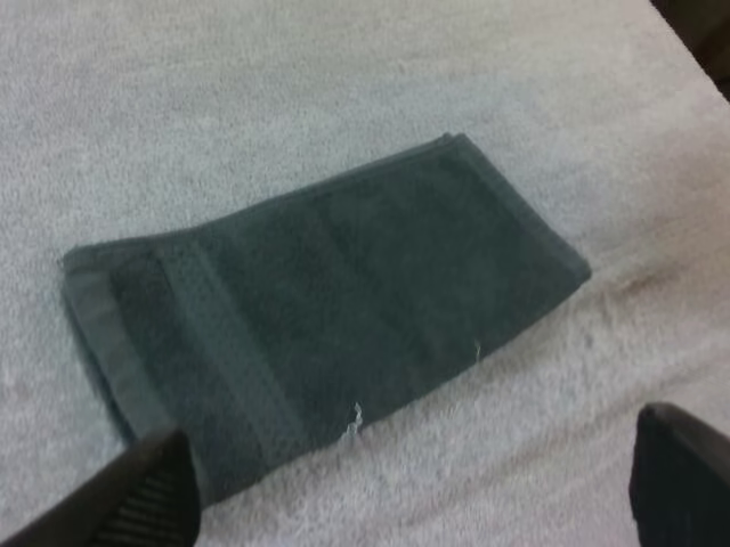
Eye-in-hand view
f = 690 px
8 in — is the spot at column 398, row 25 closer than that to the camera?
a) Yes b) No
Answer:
b
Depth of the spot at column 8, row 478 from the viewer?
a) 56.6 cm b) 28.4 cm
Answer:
b
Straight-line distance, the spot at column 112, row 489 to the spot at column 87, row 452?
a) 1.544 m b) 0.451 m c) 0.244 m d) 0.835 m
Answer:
c
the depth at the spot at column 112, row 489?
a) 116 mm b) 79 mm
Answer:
b
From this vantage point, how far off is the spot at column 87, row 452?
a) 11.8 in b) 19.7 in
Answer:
a
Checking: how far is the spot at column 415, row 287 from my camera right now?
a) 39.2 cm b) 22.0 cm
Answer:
a
